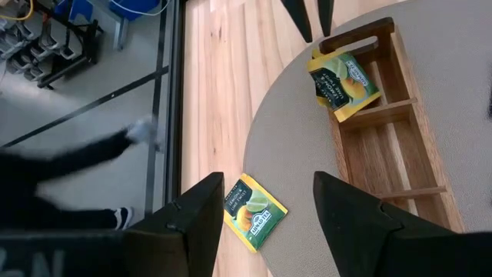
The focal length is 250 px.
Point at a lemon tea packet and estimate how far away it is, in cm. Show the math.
Pixel: (255, 212)
Endpoints: (233, 230), (267, 192)
Size in pixels = √((267 − 233)² + (230 − 192)²) = 51 px
Physical size ≈ 6.5 cm
Depth = focal length × physical size ÷ size in pixels = 250 × 6.5 ÷ 51 = 31.9 cm
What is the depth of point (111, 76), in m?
2.28
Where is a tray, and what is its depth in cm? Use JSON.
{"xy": [388, 158], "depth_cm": 24.7}
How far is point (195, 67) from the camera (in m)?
0.45
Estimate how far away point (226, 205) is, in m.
0.33
